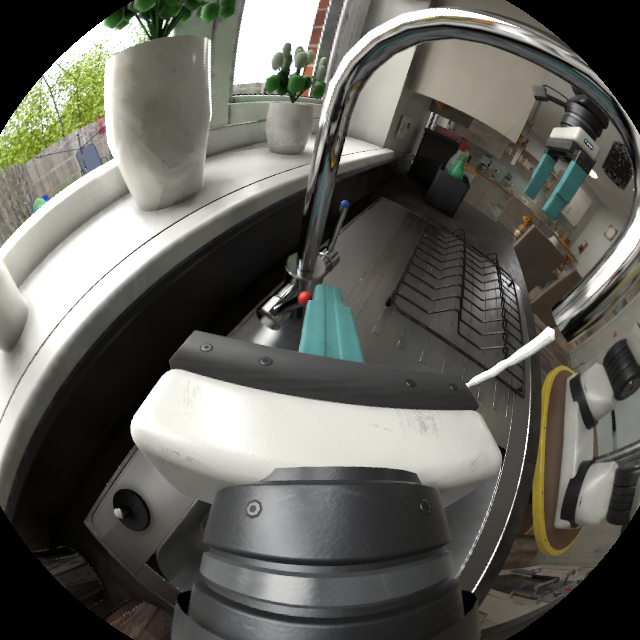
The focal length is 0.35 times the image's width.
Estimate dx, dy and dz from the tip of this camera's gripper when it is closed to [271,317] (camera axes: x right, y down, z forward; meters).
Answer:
(-0.053, 0.015, 0.034)

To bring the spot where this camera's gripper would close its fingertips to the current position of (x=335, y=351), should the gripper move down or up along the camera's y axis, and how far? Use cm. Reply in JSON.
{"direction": "down", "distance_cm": 3.2}

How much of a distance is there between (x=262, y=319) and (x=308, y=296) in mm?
93

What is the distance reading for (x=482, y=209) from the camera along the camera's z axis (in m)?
2.91

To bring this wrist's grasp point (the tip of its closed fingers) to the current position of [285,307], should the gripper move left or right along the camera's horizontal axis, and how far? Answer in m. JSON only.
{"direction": "left", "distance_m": 0.034}

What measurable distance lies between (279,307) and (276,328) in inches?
1.43

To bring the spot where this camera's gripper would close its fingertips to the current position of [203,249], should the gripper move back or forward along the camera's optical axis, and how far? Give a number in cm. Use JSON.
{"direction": "forward", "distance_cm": 2.2}

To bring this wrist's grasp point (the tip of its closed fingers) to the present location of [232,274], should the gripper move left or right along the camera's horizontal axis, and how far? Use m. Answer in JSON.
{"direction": "left", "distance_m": 0.114}

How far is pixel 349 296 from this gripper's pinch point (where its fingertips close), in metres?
0.15

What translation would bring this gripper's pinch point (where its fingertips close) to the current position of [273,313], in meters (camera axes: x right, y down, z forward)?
(-0.051, 0.011, 0.033)

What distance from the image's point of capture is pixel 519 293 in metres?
0.47

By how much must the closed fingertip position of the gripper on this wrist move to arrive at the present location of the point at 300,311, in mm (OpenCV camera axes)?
(-29, 7, 92)

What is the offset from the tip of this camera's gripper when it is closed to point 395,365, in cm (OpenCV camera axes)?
(9.4, 7.7, 9.2)

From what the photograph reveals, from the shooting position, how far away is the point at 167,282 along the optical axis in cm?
17.7

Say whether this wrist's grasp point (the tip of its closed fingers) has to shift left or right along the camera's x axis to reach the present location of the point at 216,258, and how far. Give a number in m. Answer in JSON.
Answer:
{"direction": "left", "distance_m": 0.116}

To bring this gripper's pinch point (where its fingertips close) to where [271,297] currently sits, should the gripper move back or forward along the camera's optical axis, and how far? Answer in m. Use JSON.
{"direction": "forward", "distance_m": 0.044}

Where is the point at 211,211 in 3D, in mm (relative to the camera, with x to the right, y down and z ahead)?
(-98, -98, 170)

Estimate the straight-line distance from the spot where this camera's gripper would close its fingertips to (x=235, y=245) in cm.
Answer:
13.1

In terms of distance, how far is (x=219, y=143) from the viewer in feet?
0.85
